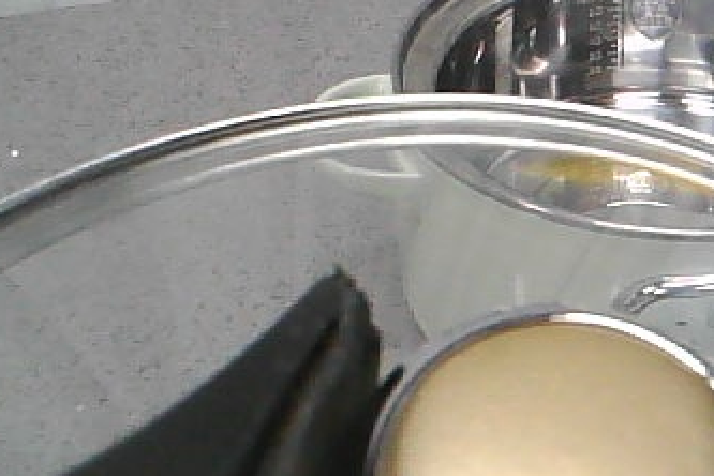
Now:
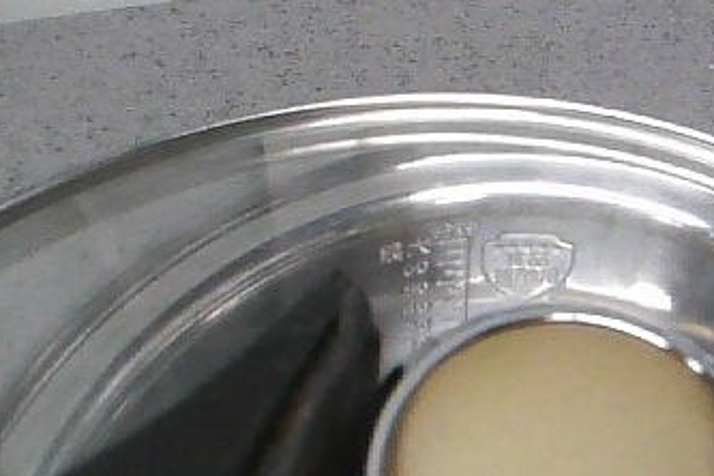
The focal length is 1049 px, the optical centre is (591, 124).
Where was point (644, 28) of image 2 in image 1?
out of view
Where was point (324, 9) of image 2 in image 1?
out of view
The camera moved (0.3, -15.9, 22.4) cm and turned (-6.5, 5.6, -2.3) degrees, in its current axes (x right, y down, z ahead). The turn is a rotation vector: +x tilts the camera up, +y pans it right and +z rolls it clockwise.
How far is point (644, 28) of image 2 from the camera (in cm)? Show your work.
Match in image 1: out of view, so can't triangulate
Estimated depth ≈ 57.6 cm
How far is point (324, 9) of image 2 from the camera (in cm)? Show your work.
Match in image 1: out of view, so can't triangulate
Estimated depth ≈ 55.6 cm
